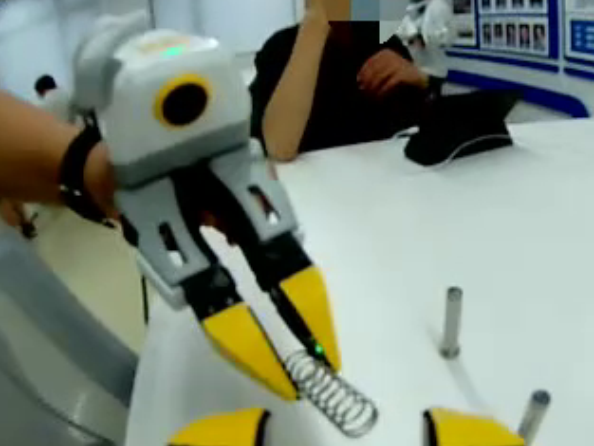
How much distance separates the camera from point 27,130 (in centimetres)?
25.8

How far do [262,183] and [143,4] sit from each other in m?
4.431

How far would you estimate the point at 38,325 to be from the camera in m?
0.260

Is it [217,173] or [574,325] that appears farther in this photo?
[574,325]

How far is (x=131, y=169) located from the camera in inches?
7.06

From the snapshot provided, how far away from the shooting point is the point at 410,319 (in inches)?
12.19

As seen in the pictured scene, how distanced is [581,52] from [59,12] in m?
4.954

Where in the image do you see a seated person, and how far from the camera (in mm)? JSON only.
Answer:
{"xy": [350, 59], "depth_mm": 734}

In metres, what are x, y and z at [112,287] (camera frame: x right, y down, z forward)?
(-0.961, 0.328, 1.900)

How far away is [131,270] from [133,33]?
6.718 ft

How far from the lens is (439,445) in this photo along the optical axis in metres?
0.079

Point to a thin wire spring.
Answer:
(336,395)

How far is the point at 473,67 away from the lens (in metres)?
3.357

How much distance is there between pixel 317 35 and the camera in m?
0.625

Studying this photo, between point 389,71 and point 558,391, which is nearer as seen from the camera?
point 558,391

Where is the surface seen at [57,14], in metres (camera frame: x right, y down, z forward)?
(-2.771, -2.298, 3.452)

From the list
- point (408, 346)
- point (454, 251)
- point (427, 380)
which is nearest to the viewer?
point (427, 380)

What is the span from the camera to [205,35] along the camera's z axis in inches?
150.58

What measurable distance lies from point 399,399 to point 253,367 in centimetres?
13.6
